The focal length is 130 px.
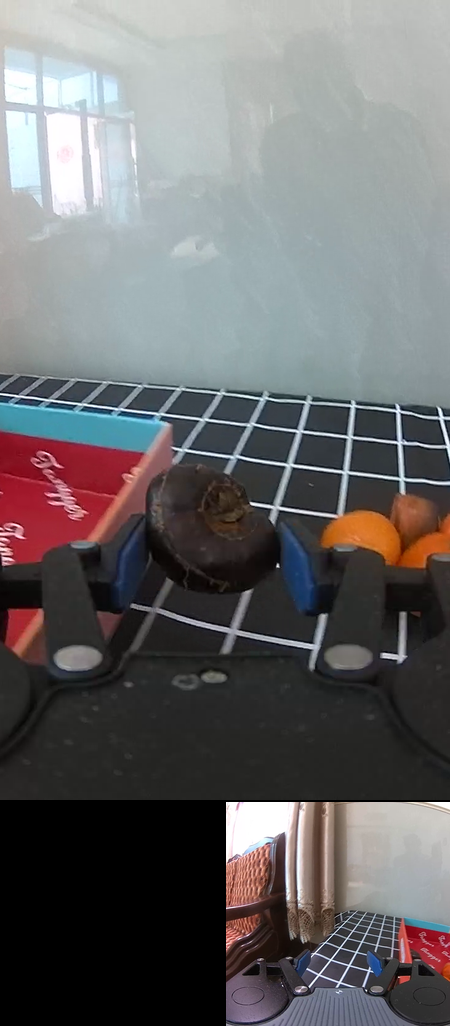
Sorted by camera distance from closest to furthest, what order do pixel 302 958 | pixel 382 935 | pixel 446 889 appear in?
pixel 302 958 < pixel 382 935 < pixel 446 889

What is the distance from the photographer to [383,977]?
6.9 cm

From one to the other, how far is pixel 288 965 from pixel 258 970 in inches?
1.02

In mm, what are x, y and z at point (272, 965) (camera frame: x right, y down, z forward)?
(-51, 39, 85)

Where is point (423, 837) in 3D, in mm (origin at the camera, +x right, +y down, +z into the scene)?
(351, -321, 375)

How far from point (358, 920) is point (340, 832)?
0.41 meters

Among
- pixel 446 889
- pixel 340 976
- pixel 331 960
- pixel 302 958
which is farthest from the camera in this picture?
pixel 446 889

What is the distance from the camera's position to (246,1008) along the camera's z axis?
0.04 m

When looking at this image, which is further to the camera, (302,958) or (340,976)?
(340,976)

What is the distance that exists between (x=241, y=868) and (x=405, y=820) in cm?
98.3

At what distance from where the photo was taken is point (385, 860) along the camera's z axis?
475 millimetres

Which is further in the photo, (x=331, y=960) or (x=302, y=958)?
(x=331, y=960)

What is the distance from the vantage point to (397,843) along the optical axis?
43.2 cm

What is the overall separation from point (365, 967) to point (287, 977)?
0.609 ft

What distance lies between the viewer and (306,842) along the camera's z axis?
426 millimetres

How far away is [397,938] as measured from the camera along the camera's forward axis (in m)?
0.32

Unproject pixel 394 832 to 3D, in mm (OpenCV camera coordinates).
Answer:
(235, -345, 419)

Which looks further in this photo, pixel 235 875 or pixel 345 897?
pixel 235 875

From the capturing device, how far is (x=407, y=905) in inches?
19.20

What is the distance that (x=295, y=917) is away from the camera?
1.700ft

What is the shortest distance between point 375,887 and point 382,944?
11.80 inches

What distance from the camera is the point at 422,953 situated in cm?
24.9

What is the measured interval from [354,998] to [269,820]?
1.22 meters
